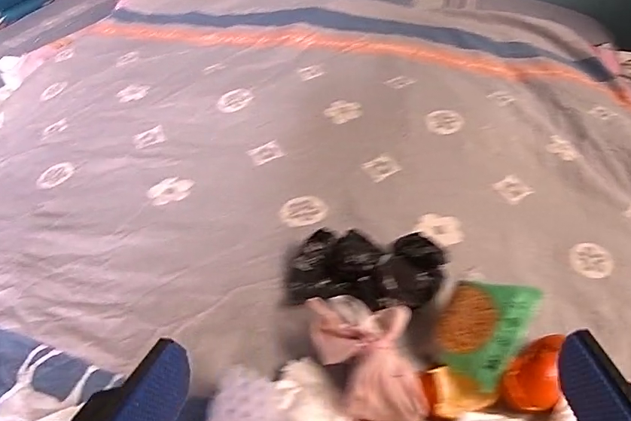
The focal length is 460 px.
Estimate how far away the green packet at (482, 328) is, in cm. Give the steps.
Physical size ≈ 6.9 cm
Edges: (459, 371), (507, 284)
Apparent size = √((507 − 459)² + (371 − 284)²) = 99 px
Distance = focal length × physical size / apparent size = 460 × 6.9 / 99 = 32.1 cm
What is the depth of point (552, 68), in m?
0.724
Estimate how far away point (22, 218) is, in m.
0.395
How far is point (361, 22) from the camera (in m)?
0.809
